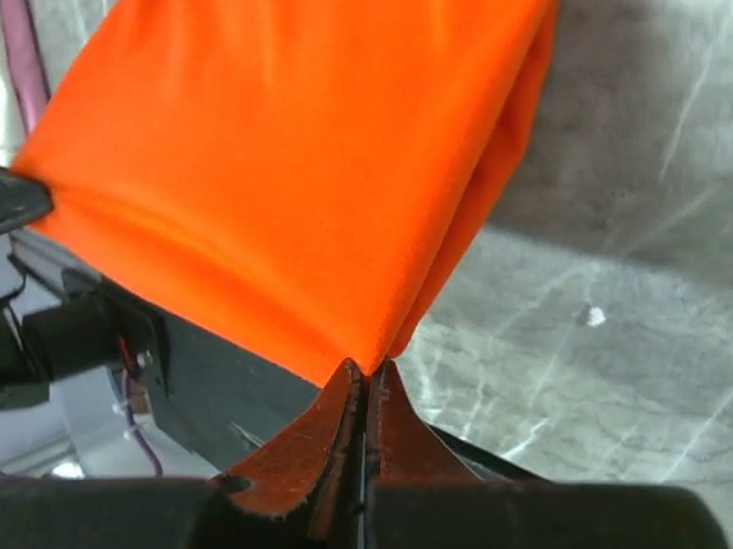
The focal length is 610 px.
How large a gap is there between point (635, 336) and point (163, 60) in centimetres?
21.7

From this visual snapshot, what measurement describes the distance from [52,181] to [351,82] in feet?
0.501

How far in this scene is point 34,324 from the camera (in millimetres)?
478

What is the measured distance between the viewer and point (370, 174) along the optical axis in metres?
0.192

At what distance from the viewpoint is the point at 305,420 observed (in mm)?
102

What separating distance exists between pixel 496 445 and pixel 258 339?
11.4 cm

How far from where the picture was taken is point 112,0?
37.2 cm

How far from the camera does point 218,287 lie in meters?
0.209

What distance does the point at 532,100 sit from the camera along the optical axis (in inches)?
7.30

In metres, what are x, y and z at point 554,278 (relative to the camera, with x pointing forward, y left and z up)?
(0.203, -0.064, -0.001)

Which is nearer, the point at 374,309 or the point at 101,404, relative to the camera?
the point at 374,309

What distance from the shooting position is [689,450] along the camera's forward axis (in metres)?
0.184

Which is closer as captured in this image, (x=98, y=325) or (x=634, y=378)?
(x=634, y=378)

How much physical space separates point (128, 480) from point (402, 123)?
0.555 ft

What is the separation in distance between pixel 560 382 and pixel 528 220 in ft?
0.196

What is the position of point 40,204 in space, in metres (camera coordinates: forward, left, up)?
(0.275, 0.146, 0.031)

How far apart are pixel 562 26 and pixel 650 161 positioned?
0.048 meters

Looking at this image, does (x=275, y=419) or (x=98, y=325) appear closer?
(x=275, y=419)

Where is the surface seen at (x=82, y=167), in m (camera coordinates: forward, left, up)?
(0.261, 0.121, 0.045)

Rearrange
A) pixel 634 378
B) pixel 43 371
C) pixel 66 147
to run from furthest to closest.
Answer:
pixel 43 371
pixel 66 147
pixel 634 378

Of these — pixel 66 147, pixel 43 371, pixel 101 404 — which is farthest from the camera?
pixel 101 404

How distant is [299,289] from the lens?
0.189m

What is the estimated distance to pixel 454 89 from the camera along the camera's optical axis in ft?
0.592
